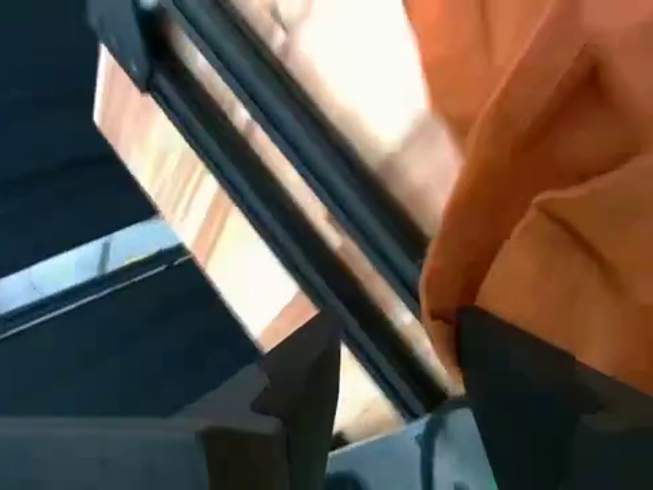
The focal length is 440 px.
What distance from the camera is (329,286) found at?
0.762ft

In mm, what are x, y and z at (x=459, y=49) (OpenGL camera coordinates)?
(45, 66, -145)

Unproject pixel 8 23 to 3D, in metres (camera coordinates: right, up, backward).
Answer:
(-0.772, 0.540, -1.136)

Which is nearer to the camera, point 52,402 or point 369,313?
point 369,313

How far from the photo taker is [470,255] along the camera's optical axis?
136mm

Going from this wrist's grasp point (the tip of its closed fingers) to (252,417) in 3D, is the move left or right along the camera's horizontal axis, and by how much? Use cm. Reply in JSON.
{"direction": "left", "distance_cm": 2.8}

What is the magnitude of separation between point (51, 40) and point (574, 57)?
138.9 cm

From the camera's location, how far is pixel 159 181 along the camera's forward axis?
34.5 cm

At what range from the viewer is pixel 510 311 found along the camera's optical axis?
0.447ft

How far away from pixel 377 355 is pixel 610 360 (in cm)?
11.2

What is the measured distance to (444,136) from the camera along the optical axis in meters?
0.175

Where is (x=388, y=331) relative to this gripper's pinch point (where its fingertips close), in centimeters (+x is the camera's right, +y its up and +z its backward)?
(1.3, -2.4, -11.6)

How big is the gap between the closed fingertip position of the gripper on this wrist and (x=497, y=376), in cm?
3.2

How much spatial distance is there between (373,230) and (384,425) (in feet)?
0.426

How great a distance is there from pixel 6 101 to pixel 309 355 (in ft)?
4.147

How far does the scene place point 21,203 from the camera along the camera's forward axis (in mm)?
997

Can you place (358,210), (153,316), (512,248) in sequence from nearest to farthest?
(512,248) → (358,210) → (153,316)

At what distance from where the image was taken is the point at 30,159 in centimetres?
103.3

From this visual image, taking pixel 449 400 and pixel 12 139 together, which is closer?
pixel 449 400

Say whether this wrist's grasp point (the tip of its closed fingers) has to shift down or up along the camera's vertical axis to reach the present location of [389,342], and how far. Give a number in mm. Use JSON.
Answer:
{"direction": "down", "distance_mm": 30}

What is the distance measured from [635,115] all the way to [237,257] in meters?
0.249

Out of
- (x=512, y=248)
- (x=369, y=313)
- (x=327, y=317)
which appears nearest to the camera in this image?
(x=327, y=317)

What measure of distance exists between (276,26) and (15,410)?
840 mm

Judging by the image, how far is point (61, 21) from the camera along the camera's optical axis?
1218mm

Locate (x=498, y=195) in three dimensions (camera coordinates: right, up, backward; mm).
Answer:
(53, 15, -132)

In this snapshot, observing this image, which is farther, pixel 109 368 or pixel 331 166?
pixel 109 368

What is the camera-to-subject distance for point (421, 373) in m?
0.217
